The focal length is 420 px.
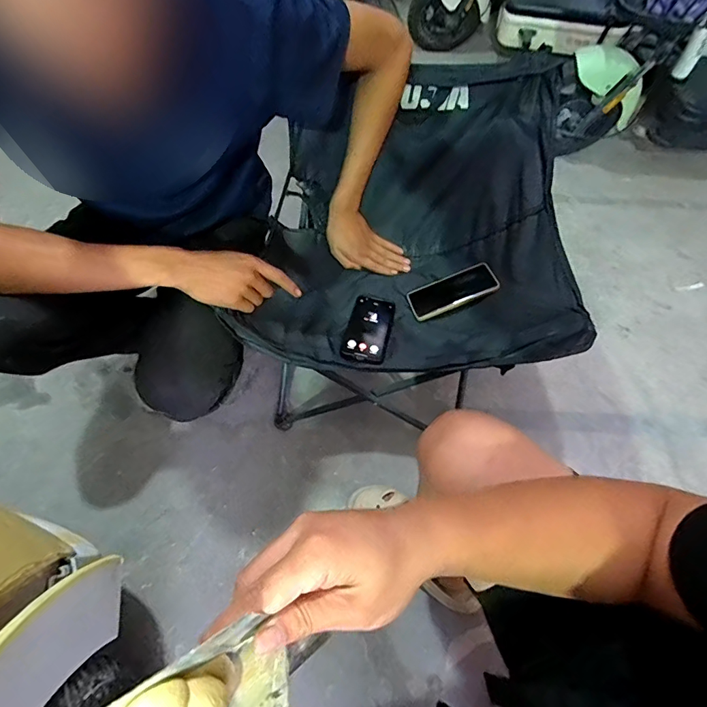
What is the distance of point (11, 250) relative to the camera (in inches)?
20.45

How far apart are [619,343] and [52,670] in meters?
1.249

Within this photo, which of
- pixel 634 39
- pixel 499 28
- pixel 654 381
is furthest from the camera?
pixel 499 28

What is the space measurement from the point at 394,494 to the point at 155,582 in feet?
1.531

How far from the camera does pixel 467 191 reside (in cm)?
78.8

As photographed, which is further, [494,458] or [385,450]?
[385,450]

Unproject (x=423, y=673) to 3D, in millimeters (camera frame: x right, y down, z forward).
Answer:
(119, 540, 710)

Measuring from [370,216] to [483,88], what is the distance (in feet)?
0.931

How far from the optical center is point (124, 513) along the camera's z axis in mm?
834

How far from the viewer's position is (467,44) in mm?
1838

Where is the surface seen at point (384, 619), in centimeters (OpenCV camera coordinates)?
(1.9, 16.6, 26.3)

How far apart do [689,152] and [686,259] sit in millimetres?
414

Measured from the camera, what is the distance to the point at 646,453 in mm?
935

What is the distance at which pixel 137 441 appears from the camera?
908 millimetres

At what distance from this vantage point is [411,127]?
757 millimetres

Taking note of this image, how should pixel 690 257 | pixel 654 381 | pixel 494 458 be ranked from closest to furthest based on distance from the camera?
pixel 494 458
pixel 654 381
pixel 690 257

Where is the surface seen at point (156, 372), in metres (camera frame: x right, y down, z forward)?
(-0.267, 0.025, 0.570)

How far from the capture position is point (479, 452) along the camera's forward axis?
0.410 meters

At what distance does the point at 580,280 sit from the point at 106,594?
1.282m

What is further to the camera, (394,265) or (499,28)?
(499,28)

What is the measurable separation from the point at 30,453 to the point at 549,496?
3.335ft

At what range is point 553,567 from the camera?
0.322m

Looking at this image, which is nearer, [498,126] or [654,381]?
[498,126]
